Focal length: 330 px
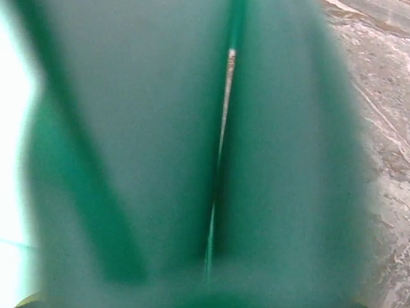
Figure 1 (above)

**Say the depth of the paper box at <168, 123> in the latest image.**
~0.197 m.

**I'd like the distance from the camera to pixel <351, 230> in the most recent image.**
~0.199 m.

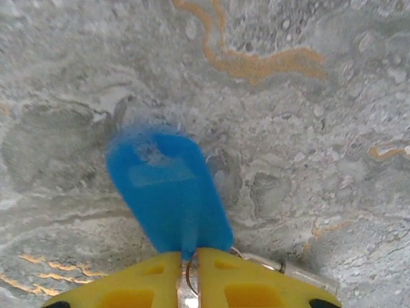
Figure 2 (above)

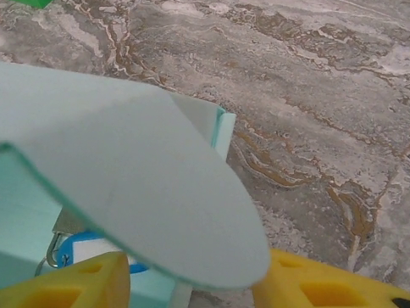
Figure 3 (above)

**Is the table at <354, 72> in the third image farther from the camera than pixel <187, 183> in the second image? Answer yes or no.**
Yes.

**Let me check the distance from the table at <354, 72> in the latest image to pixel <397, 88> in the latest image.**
~0.028 m.

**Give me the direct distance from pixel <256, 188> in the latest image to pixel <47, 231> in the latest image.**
~0.113 m.

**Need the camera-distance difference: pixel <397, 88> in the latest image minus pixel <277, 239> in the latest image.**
~0.046 m.

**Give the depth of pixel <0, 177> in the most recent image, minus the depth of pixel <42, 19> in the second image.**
0.110 m.

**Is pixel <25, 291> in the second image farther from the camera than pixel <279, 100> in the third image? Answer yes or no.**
No.

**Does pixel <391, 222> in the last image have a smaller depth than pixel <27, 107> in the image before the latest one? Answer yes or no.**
No.

